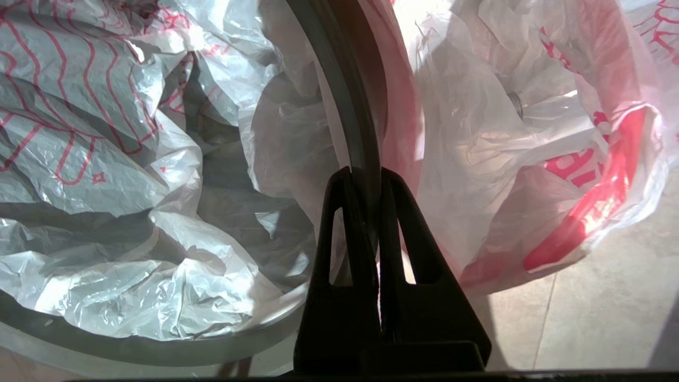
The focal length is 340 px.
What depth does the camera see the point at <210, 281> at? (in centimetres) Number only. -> 19.3
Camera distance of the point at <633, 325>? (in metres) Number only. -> 0.531
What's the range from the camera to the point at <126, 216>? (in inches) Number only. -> 8.6
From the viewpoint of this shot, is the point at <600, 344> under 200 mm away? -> nope
